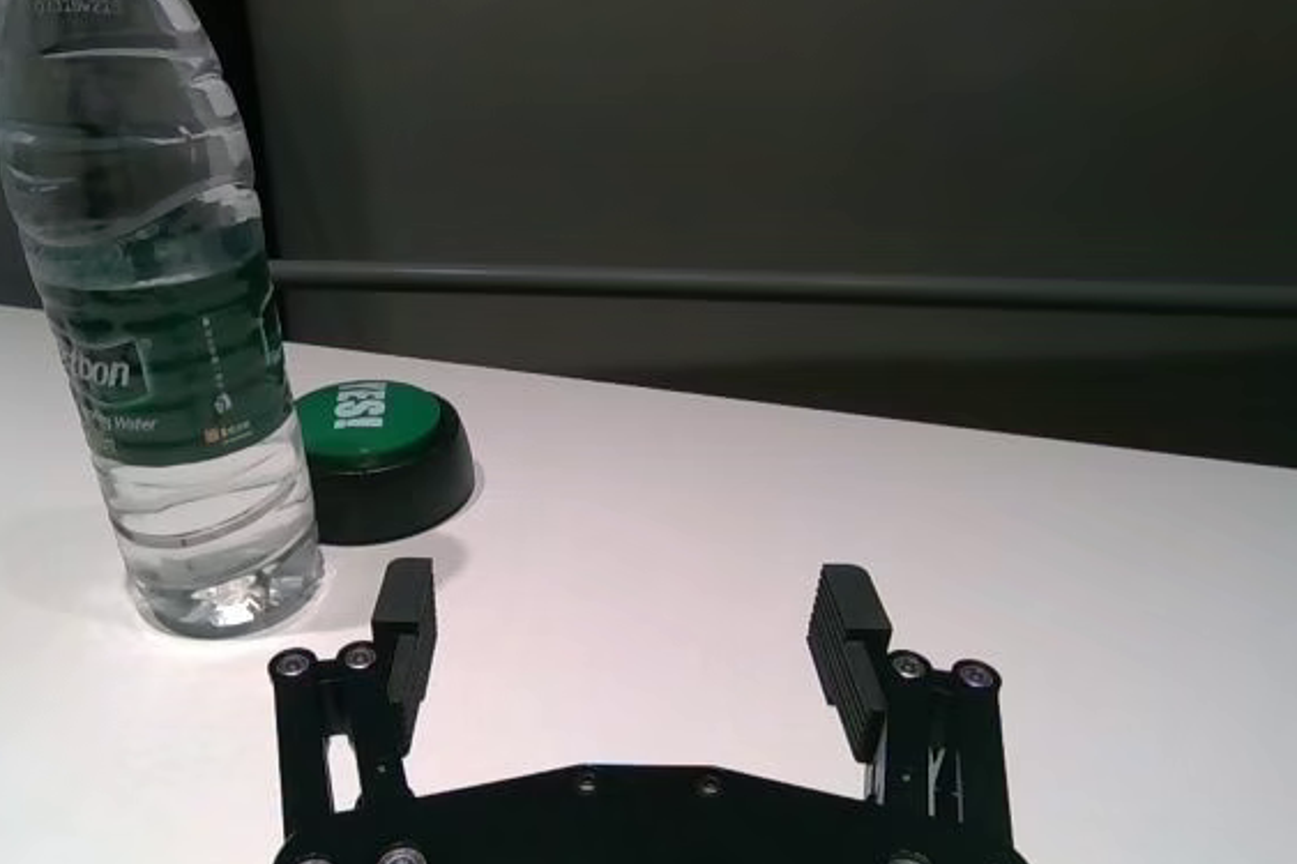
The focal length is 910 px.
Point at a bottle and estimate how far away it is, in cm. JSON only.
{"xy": [116, 125], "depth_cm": 21.9}
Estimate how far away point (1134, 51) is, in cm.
75.9
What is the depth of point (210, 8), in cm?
85.9
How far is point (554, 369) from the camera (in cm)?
99.6
